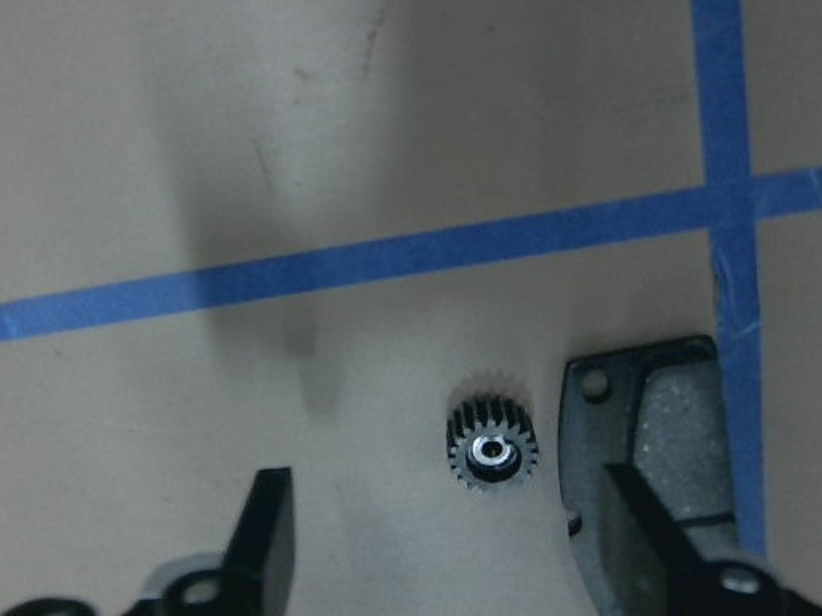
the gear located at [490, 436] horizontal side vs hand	right
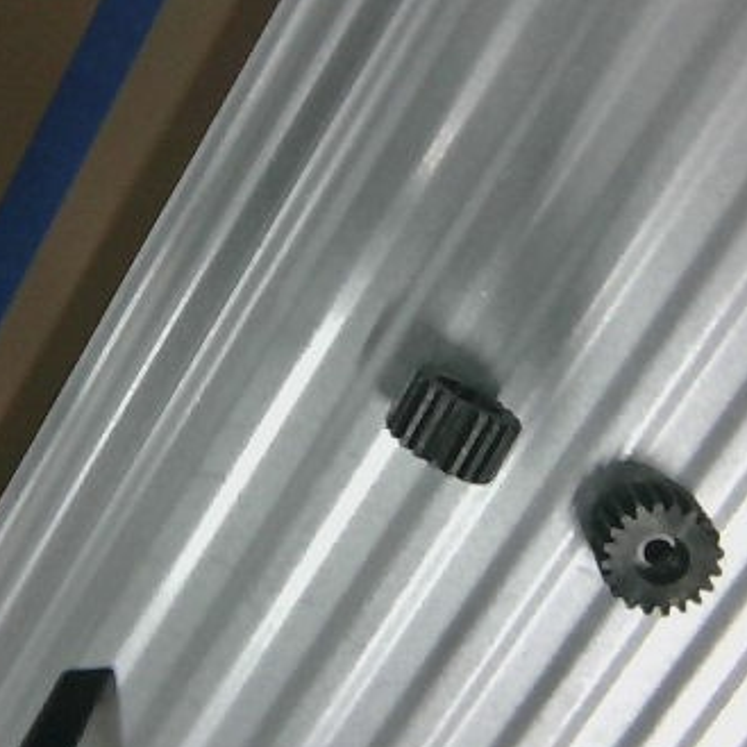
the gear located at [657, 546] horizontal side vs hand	right
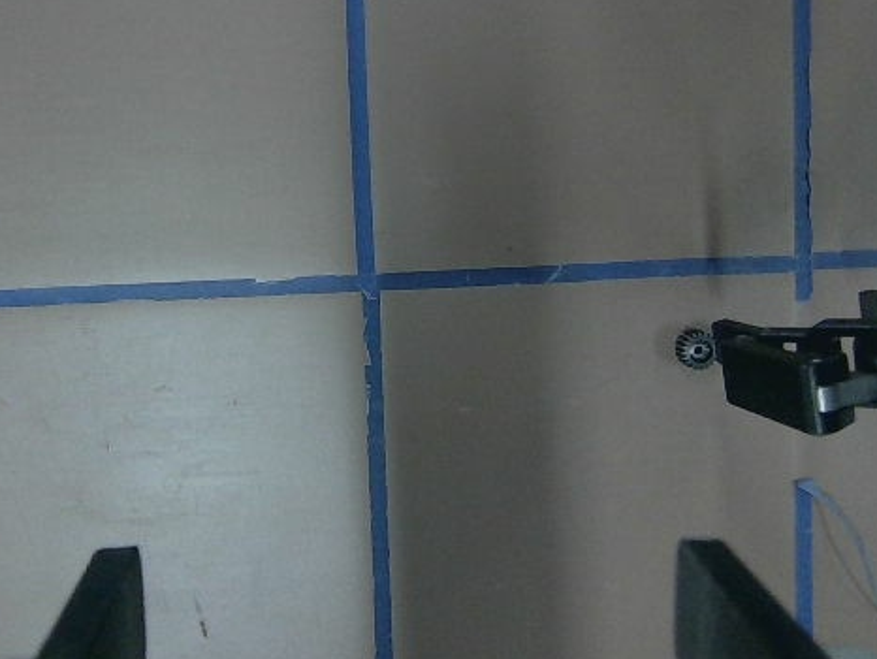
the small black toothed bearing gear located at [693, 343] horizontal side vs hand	right
